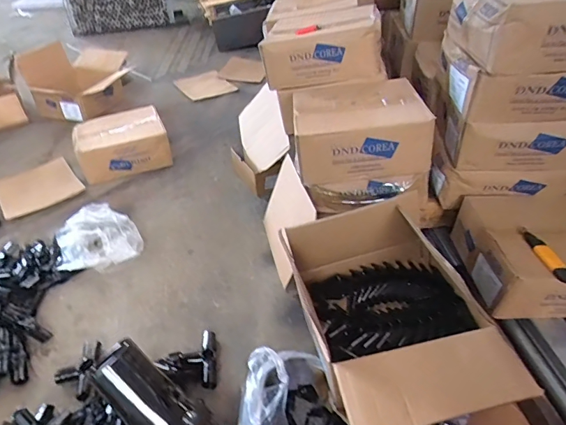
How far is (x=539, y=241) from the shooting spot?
0.899 metres

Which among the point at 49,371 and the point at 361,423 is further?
the point at 49,371

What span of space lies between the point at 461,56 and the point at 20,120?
6.182ft

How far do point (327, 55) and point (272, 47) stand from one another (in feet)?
0.525

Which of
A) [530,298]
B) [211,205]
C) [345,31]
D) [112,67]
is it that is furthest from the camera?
[112,67]

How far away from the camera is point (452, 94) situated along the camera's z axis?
3.498 ft

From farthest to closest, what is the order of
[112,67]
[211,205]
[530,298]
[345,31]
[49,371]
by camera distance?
[112,67] → [211,205] → [345,31] → [49,371] → [530,298]

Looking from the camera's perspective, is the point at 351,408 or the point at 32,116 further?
the point at 32,116

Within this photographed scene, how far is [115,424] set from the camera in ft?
2.347

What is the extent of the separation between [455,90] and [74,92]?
1884 millimetres

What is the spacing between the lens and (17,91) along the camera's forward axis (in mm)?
2072

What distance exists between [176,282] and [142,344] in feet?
0.657

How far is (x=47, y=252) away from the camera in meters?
1.233

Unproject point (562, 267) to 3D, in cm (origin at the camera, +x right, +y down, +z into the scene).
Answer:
(57.0, 11.2, 83.8)

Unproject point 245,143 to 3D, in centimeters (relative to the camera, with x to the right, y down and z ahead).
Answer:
(-14.5, -26.4, 157.6)

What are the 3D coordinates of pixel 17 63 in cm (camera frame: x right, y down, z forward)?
(-126.5, -70.9, 194.9)

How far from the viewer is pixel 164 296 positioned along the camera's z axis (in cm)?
112.1

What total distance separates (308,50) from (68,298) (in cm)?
95.9

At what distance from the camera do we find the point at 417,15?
1.549 m

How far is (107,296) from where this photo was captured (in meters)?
1.110

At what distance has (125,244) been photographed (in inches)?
49.37

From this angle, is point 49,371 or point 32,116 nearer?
point 49,371

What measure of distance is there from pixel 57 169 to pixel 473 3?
151.1 cm
